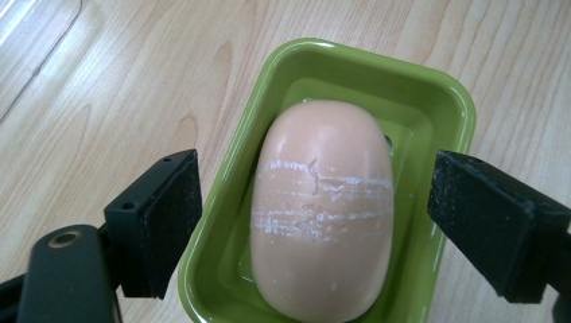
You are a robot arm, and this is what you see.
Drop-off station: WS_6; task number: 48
What's the distance from my viewpoint to the point at column 368, row 218? Answer: 111 mm.
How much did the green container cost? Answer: Can't tell from the photo.
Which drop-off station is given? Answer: WS_6
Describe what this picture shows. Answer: A smooth, tan, rounded bar with pale cracked lines across it lies in a green tray on a light wood-grain surface, with black gripper fingers on either side.
Pick the nearer of the point at column 314, row 129 and the green soap dish at column 437, row 112. Answer: The point at column 314, row 129.
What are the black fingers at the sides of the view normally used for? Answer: Gripping and picking up objects.
The point at column 28, row 218 to the green soap dish at column 437, row 112, how far? Answer: 221 mm.
